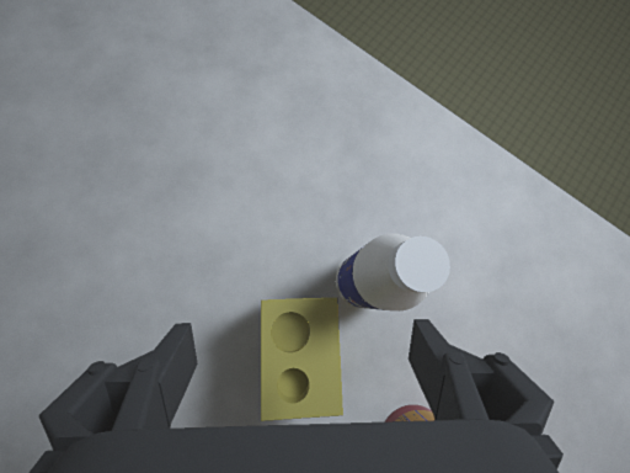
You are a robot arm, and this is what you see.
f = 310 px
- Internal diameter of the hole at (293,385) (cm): 2 centimetres
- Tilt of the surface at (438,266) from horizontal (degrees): 0°
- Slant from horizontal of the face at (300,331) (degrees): 1°
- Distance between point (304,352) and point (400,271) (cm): 10 centimetres
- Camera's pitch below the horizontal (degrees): 78°
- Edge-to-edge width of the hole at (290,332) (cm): 3 centimetres
